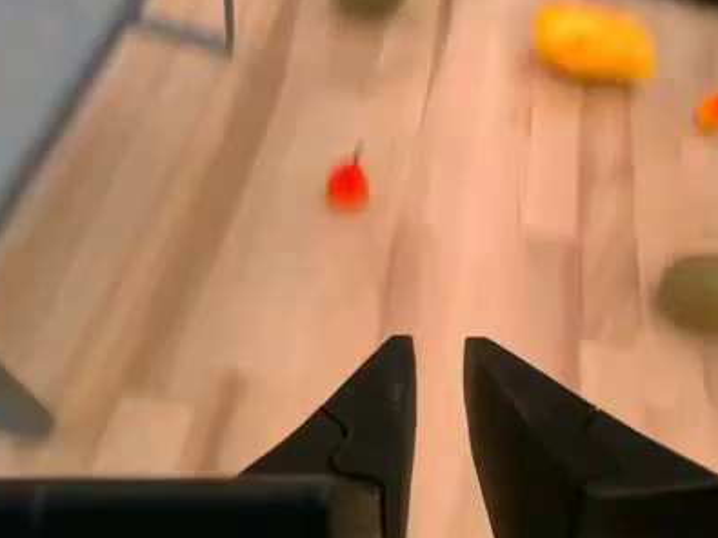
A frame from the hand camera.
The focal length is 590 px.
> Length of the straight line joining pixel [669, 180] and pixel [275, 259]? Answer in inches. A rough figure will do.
13 in
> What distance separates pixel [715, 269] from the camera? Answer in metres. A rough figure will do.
0.38 m
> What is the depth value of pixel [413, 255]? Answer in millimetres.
406 mm
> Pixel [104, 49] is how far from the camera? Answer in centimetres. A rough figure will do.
26 cm
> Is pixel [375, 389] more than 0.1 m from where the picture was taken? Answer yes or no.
no
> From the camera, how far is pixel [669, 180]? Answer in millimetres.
478 mm
